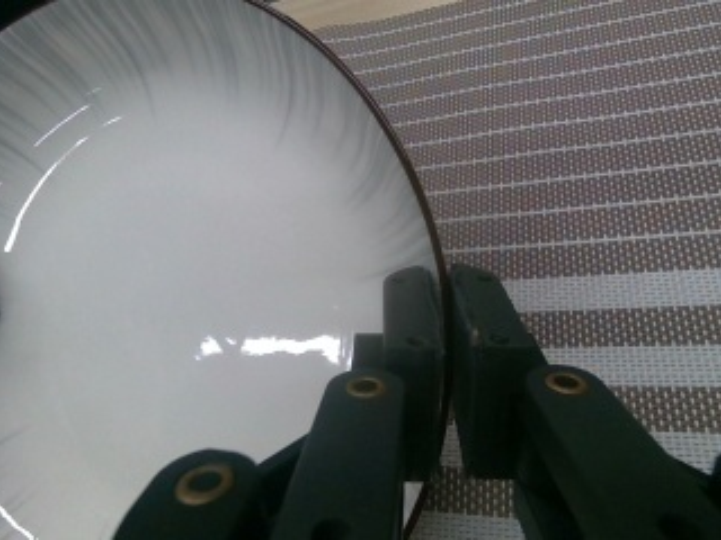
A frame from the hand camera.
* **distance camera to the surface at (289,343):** 15.0 cm
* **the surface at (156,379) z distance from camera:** 16.8 cm
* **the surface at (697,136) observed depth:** 15.6 cm
